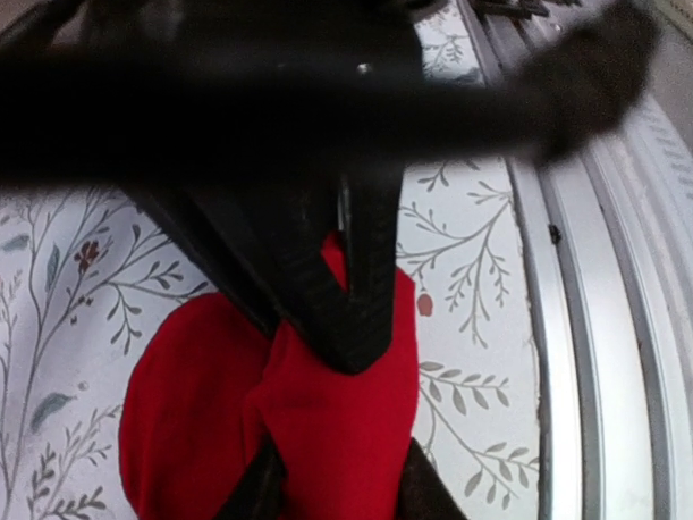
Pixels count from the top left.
### what is distance of the spot at pixel <478, 334> to the camera
(in cm)
11.9 cm.

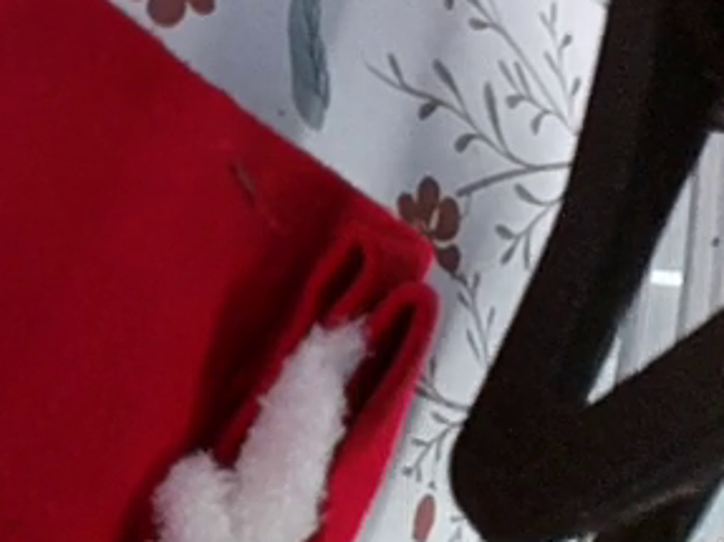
### what is distance of the spot at pixel <233, 515> to the camera
(in cm)
9.3 cm.

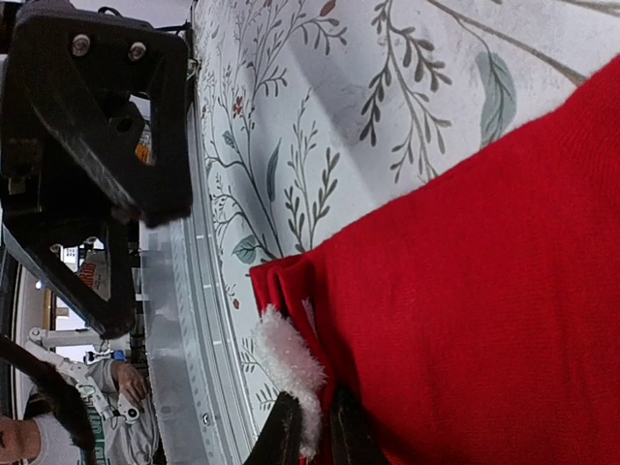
### what is distance of the spot at pixel <192, 173> to the camera
(in cm)
28.3 cm.

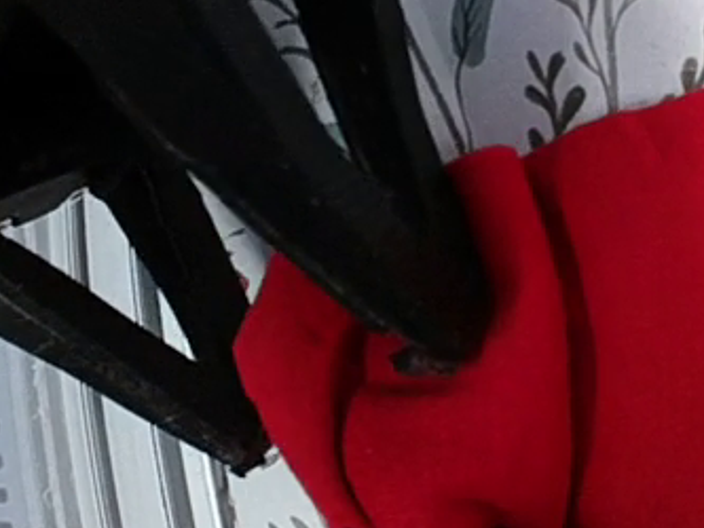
### what is distance of the spot at pixel <26, 360> to the camera
(in cm)
20.1 cm.

